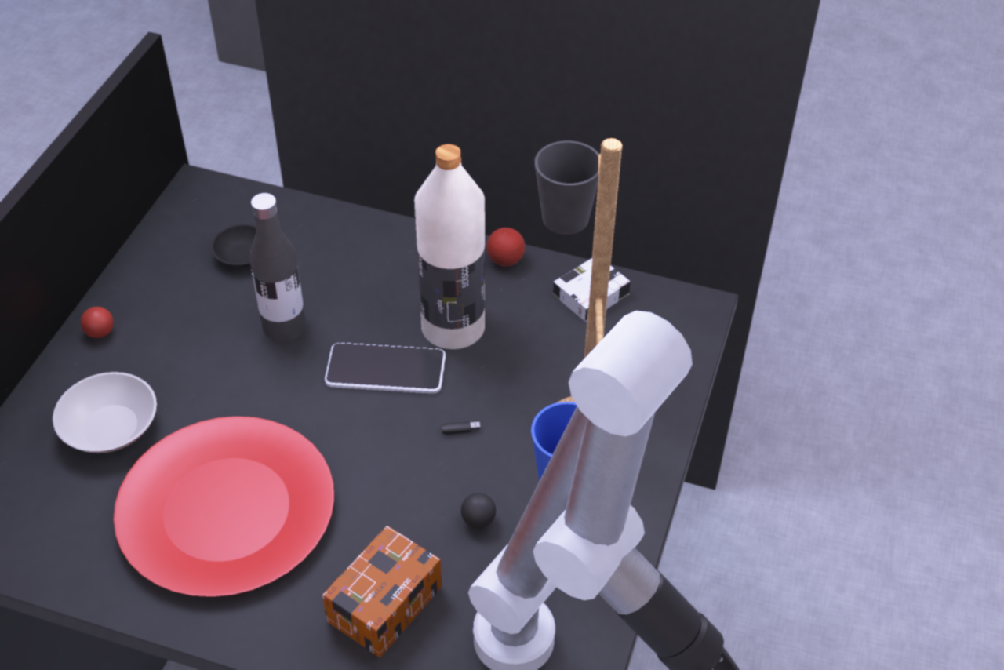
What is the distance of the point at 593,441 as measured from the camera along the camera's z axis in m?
1.111

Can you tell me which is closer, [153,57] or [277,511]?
[277,511]

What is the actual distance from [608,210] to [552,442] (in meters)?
0.294

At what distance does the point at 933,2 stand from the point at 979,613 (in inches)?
81.82

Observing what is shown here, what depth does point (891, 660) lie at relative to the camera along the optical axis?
8.248 feet

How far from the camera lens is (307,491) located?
1659 mm

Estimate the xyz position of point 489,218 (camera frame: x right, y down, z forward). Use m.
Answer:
(-0.022, -0.210, 2.419)

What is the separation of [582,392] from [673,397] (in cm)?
72.1

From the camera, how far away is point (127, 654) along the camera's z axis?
2326mm

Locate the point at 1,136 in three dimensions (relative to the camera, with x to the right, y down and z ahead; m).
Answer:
(-1.313, -0.521, 3.519)

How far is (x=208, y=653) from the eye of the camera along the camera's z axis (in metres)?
1.521

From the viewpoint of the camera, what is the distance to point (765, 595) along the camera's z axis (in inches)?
102.60

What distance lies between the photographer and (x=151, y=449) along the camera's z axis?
66.59 inches

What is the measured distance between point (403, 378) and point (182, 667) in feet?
3.328

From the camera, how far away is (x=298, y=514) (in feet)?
5.378

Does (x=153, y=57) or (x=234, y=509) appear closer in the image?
(x=234, y=509)

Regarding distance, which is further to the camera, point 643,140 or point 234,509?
point 643,140
